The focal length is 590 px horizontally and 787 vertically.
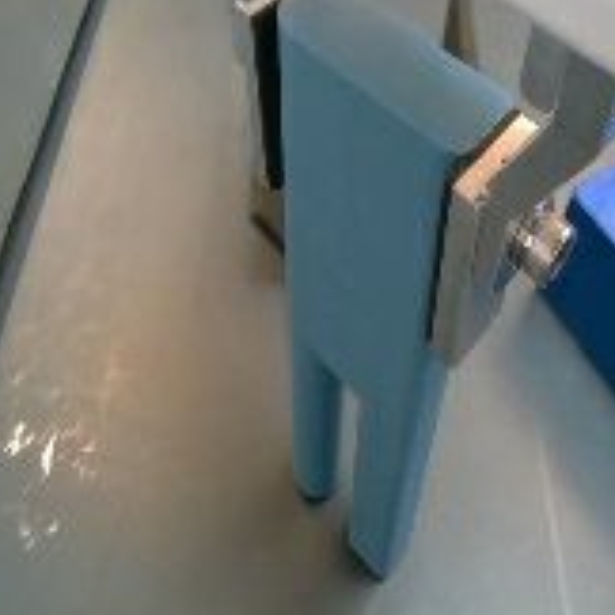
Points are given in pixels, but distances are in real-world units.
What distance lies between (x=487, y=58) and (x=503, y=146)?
0.985 ft

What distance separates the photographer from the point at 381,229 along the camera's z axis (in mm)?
136

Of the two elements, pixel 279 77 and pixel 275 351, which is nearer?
pixel 279 77

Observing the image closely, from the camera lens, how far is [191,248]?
302 mm

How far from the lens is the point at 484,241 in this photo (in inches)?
4.57

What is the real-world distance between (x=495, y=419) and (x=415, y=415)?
107mm

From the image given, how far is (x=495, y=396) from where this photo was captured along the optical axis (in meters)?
0.262

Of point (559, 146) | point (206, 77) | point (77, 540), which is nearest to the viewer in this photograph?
point (559, 146)

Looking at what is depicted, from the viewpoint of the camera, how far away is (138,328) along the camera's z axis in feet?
0.911

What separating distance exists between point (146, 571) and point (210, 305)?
0.098m

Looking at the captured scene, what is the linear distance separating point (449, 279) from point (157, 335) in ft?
0.591

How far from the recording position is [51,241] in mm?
303

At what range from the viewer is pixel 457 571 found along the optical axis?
8.81 inches

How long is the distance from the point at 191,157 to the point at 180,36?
89 mm

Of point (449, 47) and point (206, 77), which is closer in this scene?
point (449, 47)

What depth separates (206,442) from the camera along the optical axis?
250 mm

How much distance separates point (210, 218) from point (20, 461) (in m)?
0.125

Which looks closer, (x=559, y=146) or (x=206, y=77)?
(x=559, y=146)

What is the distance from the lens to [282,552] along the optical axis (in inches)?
8.95

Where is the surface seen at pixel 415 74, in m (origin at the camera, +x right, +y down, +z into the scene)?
(0.022, -0.036, 0.123)

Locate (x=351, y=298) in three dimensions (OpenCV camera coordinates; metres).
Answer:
(0.012, -0.002, 0.157)

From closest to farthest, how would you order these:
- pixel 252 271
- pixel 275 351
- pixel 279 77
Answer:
pixel 279 77 < pixel 275 351 < pixel 252 271

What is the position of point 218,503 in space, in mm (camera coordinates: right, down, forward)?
(-36, 59, 237)
